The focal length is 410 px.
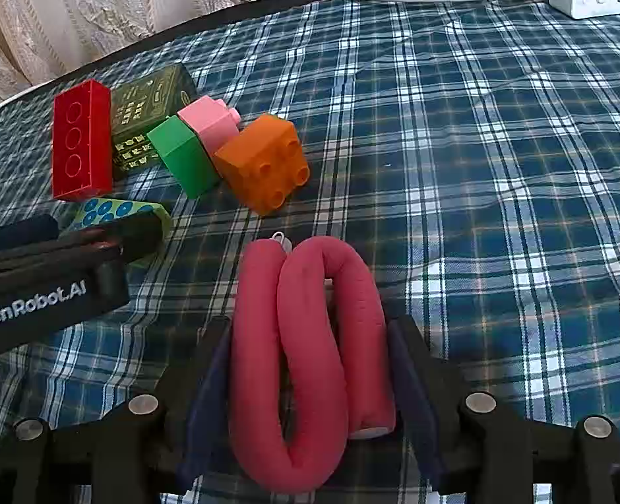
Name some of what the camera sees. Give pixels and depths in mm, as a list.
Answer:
- folded pink foam tube [307, 350]: 108 mm
- plaid-covered table [577, 185]: 143 mm

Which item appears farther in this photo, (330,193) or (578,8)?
(578,8)

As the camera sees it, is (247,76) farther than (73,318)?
Yes

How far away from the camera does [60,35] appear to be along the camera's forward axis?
0.388 m

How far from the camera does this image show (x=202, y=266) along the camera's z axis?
0.173 metres

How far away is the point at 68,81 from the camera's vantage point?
41.4 centimetres

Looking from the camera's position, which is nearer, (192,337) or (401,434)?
(401,434)

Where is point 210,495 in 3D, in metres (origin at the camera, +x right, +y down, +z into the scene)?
(-0.033, 0.081, 0.114)

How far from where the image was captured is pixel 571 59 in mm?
192

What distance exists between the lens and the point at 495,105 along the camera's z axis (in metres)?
0.185

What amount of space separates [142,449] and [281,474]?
0.045m

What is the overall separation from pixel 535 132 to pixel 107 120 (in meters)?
0.227

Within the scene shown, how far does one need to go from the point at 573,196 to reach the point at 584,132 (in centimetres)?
4.5

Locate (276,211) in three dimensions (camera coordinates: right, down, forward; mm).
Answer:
(-15, -18, 181)

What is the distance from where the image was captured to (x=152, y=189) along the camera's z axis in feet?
0.717

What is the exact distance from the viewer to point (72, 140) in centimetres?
19.2

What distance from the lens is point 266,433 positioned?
0.334 feet

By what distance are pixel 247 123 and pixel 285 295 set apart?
0.147 metres
